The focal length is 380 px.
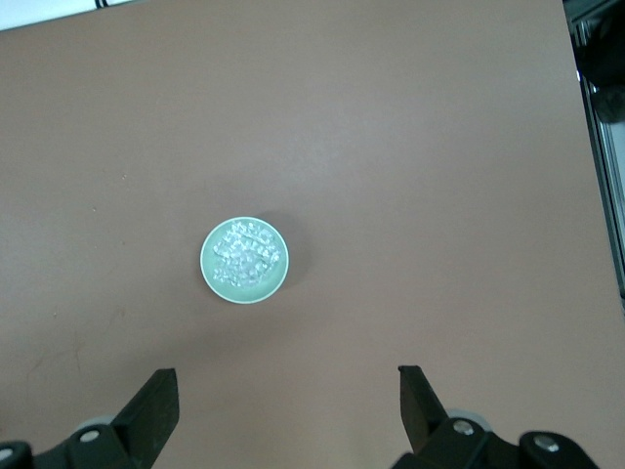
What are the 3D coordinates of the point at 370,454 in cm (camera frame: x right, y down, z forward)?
(10.2, 39.9, 68.5)

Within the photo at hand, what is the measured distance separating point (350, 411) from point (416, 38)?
0.656 metres

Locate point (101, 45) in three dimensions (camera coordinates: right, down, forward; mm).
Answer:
(-330, -294, 578)

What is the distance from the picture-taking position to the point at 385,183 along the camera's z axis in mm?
644

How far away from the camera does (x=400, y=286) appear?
0.663m

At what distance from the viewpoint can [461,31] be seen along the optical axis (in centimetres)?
63.6

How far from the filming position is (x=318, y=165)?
0.630 meters

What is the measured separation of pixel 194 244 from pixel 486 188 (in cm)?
51.2

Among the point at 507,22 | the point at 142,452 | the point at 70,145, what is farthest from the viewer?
the point at 507,22

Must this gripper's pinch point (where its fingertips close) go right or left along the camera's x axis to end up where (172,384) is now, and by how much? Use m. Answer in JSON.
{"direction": "left", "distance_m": 0.044}

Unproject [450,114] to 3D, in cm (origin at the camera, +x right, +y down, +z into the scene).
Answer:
(23.4, -20.8, 64.7)

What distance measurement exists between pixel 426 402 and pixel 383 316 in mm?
560

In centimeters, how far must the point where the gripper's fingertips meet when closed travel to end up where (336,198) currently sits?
49.2

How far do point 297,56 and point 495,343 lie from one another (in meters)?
0.615

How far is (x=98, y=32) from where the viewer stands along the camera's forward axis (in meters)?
0.575

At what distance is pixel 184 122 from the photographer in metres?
0.600

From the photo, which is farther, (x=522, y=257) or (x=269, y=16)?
(x=522, y=257)

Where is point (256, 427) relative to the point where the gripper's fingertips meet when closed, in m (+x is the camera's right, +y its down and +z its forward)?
(-0.091, 0.275, 0.493)

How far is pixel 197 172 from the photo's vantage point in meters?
0.610

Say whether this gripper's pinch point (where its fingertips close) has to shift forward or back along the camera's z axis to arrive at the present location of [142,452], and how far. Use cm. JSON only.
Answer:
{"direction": "back", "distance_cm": 4.6}

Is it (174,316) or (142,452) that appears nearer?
(142,452)

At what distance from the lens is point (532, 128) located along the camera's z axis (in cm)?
66.5

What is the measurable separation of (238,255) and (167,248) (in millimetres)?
120

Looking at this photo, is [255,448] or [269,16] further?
[255,448]

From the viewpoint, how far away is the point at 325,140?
62.7 centimetres

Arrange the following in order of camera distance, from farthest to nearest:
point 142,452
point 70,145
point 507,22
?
1. point 507,22
2. point 70,145
3. point 142,452

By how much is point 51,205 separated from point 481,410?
827 millimetres
